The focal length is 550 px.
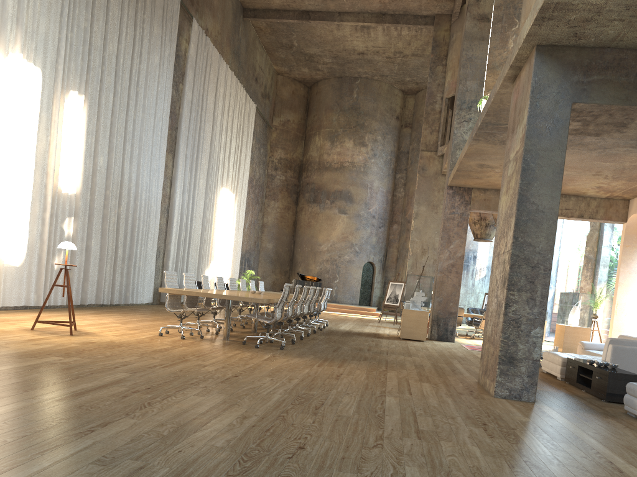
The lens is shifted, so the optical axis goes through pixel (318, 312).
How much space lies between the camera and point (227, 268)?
73.3ft

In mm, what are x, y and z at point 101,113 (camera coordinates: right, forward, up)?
(-4763, 12010, 4378)

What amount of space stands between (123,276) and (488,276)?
19163 millimetres

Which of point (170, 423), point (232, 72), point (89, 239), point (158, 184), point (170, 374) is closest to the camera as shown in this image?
point (170, 423)

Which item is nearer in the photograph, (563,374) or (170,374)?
(170,374)

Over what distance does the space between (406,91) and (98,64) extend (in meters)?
19.8

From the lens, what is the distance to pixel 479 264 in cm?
2690

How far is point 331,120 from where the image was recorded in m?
27.4

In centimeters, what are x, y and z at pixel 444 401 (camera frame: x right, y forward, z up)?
(126, 548, -90)

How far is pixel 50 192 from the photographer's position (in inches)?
415

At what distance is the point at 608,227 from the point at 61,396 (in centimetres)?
2708

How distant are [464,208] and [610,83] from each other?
25.3 ft

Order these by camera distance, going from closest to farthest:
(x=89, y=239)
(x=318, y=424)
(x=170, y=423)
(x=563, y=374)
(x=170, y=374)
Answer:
(x=170, y=423) < (x=318, y=424) < (x=170, y=374) < (x=563, y=374) < (x=89, y=239)

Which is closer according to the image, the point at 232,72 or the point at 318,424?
the point at 318,424

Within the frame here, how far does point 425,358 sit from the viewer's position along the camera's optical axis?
30.7 ft

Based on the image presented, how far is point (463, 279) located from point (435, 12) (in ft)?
38.7

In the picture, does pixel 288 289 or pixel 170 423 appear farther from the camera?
pixel 288 289

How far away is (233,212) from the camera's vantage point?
73.8ft

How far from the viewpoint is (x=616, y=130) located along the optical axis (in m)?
6.58

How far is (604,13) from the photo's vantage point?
5.15 meters

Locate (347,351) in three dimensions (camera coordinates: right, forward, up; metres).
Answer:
(0.48, 9.15, -0.65)

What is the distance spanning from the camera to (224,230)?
21605mm

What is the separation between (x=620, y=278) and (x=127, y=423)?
1288cm
